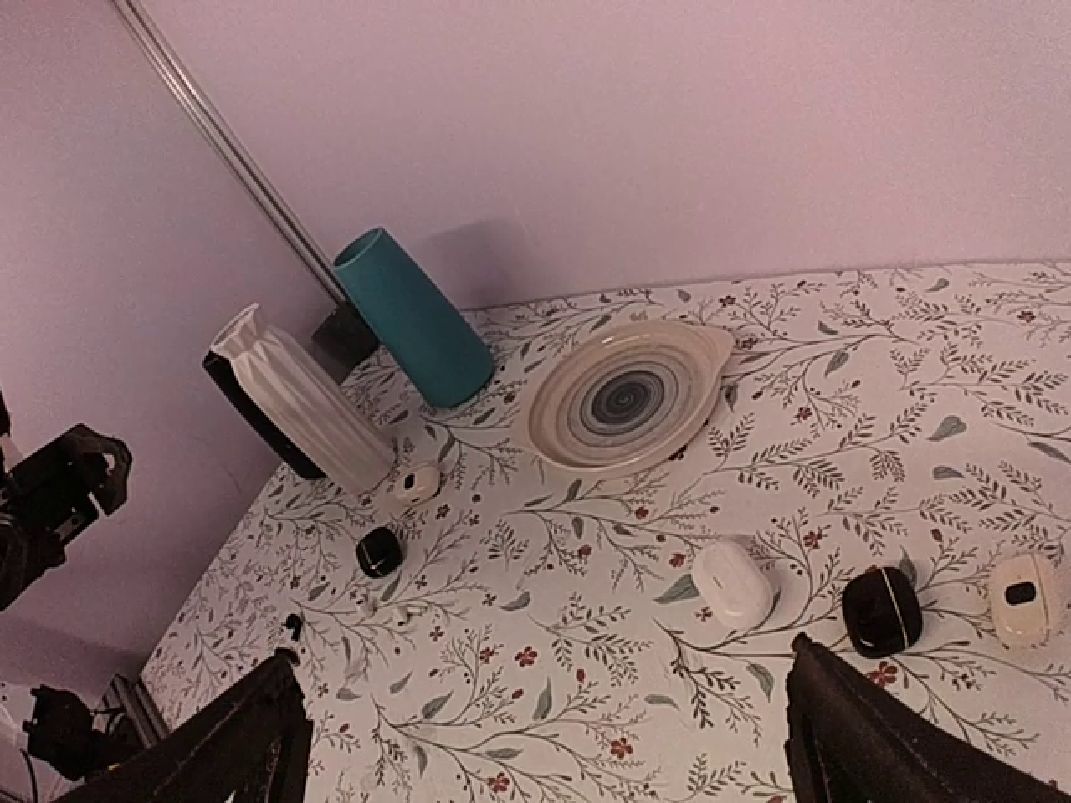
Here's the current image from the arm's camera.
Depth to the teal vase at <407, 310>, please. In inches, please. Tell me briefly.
Seen from the camera, the teal vase at <407, 310> lies at a depth of 23.2 inches.
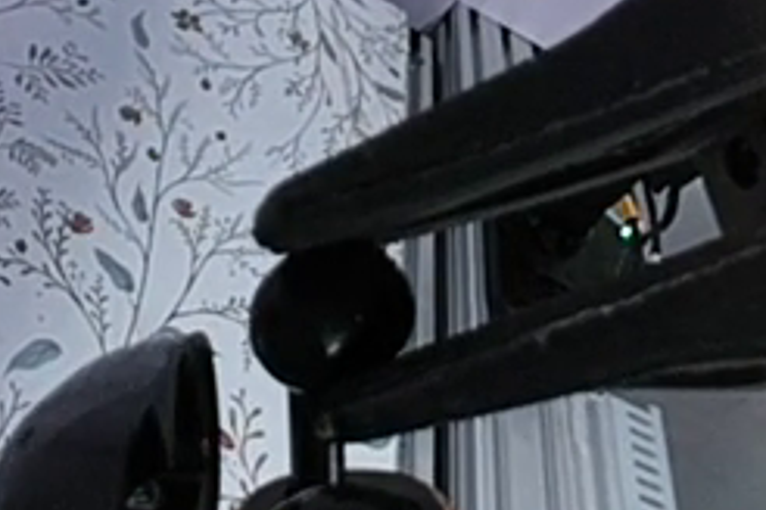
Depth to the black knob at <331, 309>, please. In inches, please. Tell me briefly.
Seen from the camera, the black knob at <331, 309> lies at a depth of 3.8 inches.
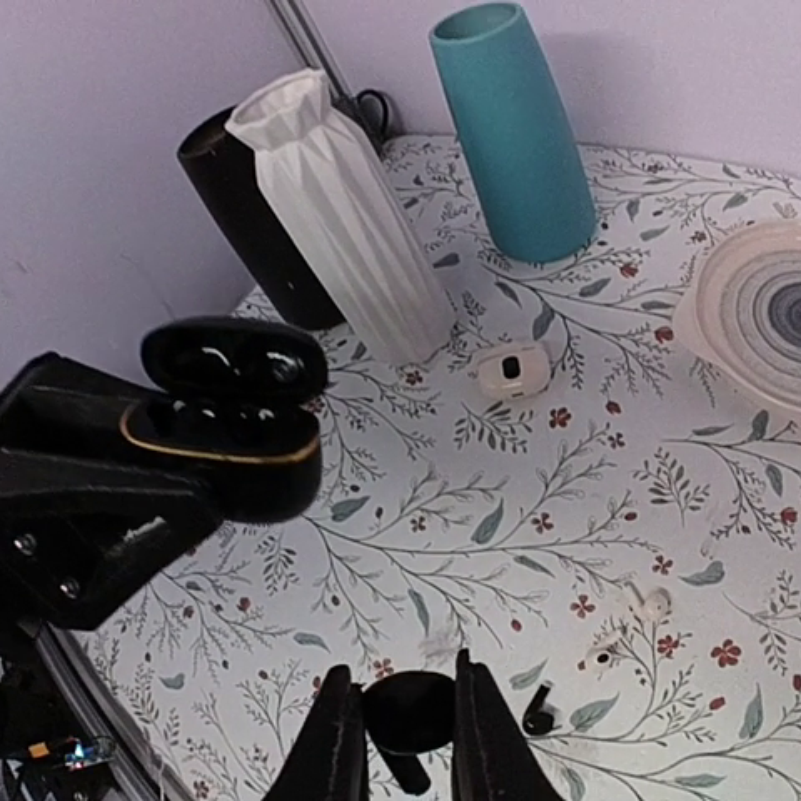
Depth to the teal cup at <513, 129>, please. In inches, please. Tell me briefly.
Seen from the camera, the teal cup at <513, 129> lies at a depth of 14.7 inches.
